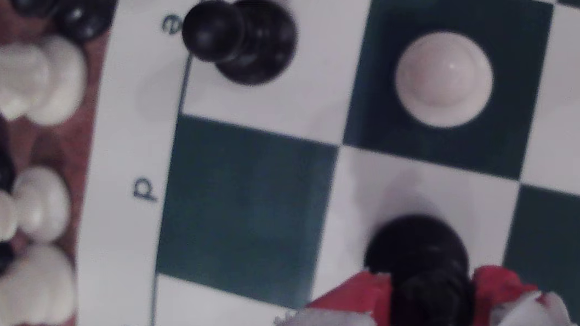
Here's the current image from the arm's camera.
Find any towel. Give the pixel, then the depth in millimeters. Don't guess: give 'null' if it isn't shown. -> null
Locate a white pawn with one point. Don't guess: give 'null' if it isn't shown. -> column 442, row 78
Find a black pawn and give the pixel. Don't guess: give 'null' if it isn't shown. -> column 244, row 38
